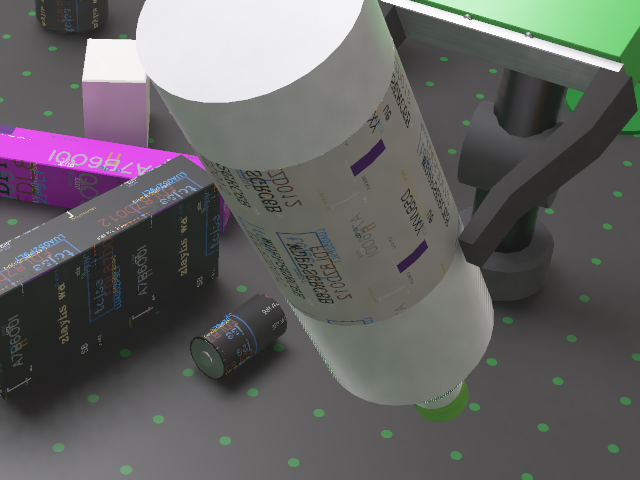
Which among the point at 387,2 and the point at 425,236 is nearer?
the point at 425,236

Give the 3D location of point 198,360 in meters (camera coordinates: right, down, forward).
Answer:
(-0.081, 0.080, 0.895)

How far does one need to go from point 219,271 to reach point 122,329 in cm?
9.4

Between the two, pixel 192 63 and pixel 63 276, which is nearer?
pixel 192 63

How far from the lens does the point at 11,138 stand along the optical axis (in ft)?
3.370

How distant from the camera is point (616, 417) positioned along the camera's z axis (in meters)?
0.893

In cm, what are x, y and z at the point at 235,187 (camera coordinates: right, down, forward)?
(-3.2, -2.0, 51.3)

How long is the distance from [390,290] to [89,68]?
1.808 ft

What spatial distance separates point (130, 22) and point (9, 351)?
0.486 metres

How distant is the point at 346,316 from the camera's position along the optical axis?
1.897 ft

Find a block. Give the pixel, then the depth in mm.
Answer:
(115, 93), 1047 mm

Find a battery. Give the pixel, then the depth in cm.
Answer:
[238,336], 88.6 cm

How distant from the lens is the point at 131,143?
1.078 meters

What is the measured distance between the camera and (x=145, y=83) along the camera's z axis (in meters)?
1.043

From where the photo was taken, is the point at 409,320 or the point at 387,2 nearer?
the point at 409,320

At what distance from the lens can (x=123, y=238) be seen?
0.875 m

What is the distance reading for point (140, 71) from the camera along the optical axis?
1.053 metres

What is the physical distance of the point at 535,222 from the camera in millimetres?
968

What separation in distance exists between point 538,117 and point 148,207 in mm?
267
